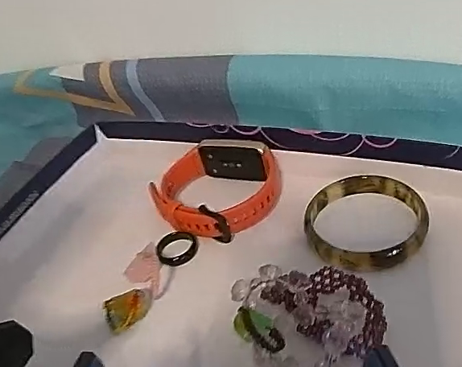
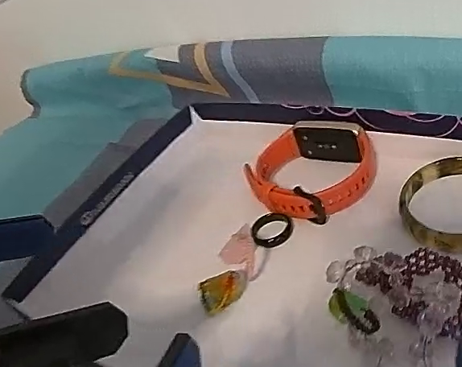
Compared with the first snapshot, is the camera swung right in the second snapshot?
No.

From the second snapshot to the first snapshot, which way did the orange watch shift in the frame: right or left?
Left.

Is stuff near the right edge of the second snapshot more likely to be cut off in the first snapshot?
No.

